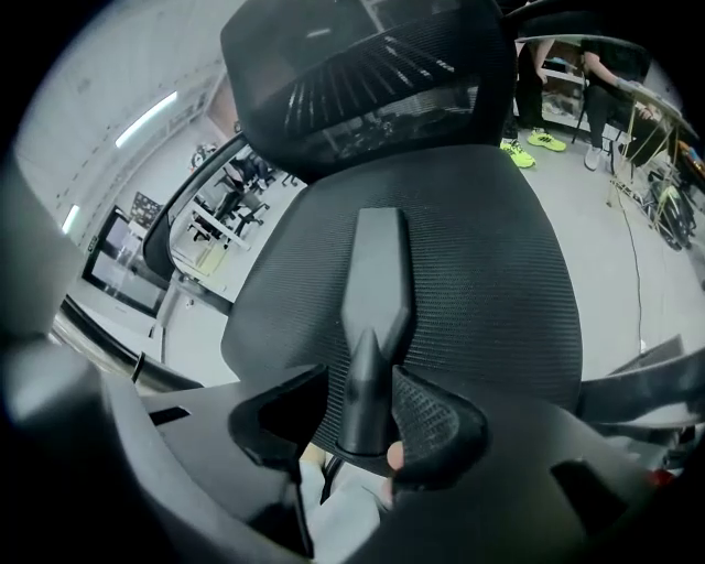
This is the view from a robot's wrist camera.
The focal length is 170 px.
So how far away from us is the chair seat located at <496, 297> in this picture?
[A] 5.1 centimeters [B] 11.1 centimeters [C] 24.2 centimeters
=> B
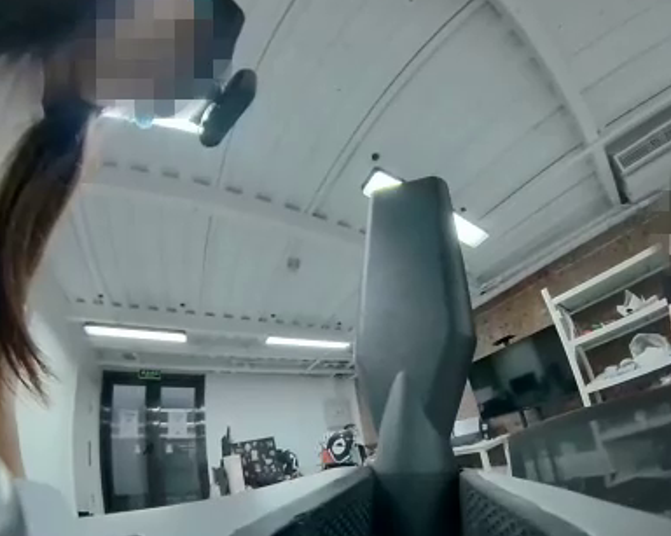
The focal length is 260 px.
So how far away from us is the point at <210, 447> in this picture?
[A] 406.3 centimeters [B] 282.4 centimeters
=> A
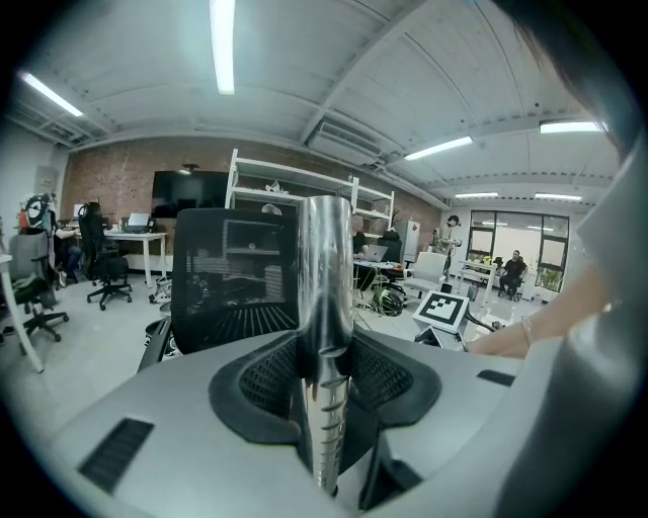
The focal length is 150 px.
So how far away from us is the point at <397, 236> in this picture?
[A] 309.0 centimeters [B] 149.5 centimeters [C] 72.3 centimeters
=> A
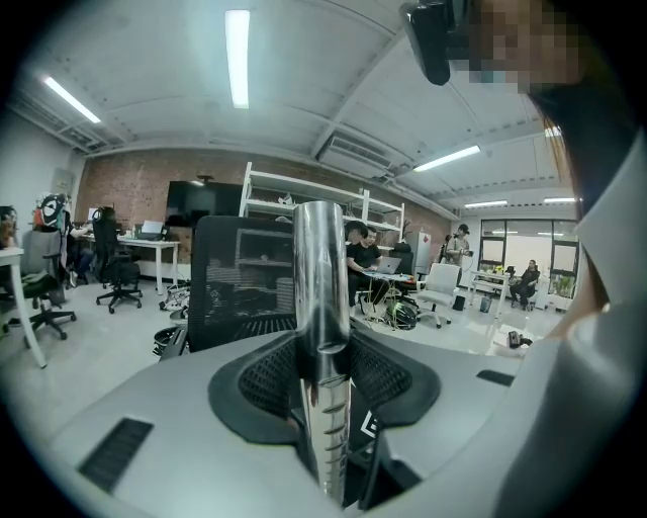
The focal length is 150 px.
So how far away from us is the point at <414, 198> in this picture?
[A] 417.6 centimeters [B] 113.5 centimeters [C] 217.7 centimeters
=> A
